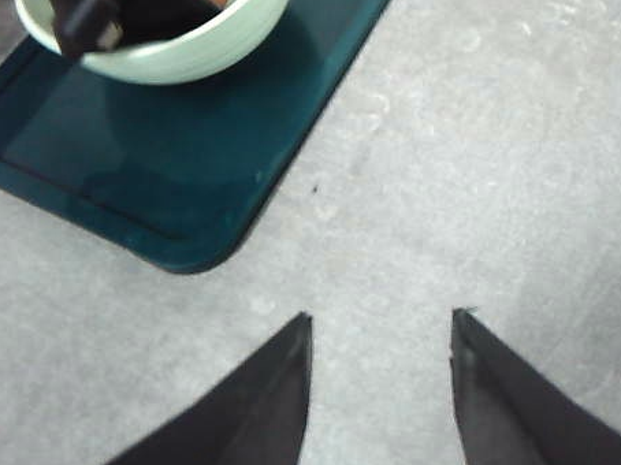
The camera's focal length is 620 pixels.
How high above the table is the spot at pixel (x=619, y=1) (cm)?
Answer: 0.0 cm
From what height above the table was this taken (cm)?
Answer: 26.0 cm
